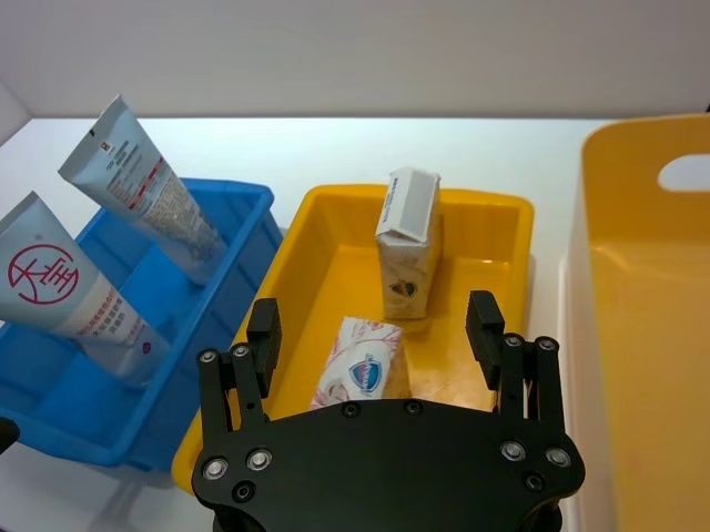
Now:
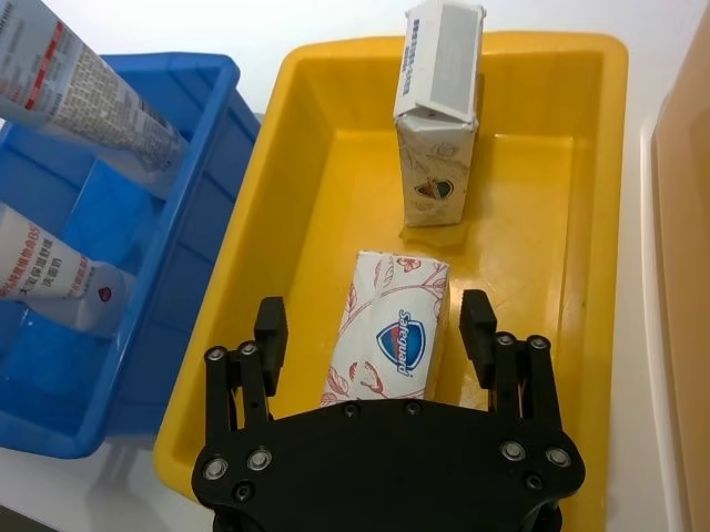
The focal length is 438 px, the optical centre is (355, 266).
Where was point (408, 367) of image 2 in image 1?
[368, 390]
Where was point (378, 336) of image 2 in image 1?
[350, 369]
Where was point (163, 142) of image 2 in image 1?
[209, 240]
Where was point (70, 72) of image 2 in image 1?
[161, 188]
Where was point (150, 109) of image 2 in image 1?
[205, 216]
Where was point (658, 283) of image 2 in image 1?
[569, 372]
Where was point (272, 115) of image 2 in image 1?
[295, 228]
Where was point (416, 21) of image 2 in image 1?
[396, 179]
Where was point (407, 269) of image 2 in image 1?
[374, 329]
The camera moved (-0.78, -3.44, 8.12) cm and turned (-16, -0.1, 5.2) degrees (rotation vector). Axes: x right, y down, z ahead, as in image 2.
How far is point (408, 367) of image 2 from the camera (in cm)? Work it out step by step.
Match in image 1: (368, 390)
Lens distortion: small
Corrected for the turn = (368, 390) rotated by (16, 0.1, -5.2) degrees = (374, 263)
Parallax in y = 263 − 367 = -104 px
Pixels from centre = 263 − 266 = -3 px
Depth = (focal length × move down − pixels from centre × move ahead) / parallax = (438 × (-3.44) − (-3) × 8.12) / (-104) = (-1506.72 − (-24.36)) / (-104) = -1482.36 / (-104) = 14.3 cm
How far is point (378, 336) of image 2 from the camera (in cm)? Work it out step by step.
Match in image 1: (350, 369)
Lens distortion: small
Corrected for the turn = (350, 369) rotated by (16, 0.1, -5.2) degrees = (355, 245)
Parallax in y = 245 − 336 = -91 px
Pixels from centre = 245 − 266 = -21 px
Depth = (focal length × move down − pixels from centre × move ahead) / parallax = (438 × (-3.44) − (-21) × 8.12) / (-91) = (-1506.72 − (-170.52)) / (-91) = -1336.2 / (-91) = 14.7 cm
